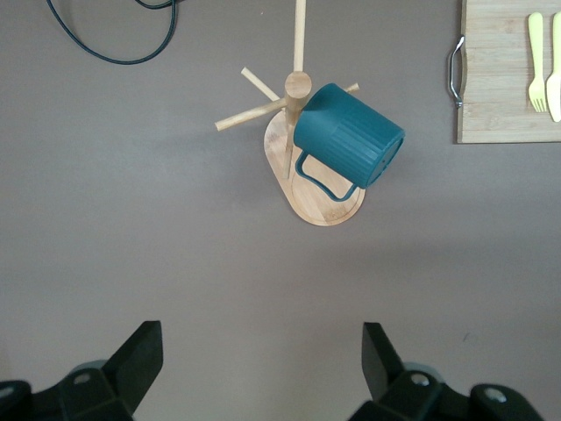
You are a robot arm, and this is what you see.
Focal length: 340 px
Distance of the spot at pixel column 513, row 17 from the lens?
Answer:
55.4 cm
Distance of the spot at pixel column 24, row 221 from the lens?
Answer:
61.0 cm
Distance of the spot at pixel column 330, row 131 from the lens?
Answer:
35.0 cm
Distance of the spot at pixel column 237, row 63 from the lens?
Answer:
58.1 cm
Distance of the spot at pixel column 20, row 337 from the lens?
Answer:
63.4 cm
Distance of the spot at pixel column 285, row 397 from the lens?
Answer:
64.9 cm
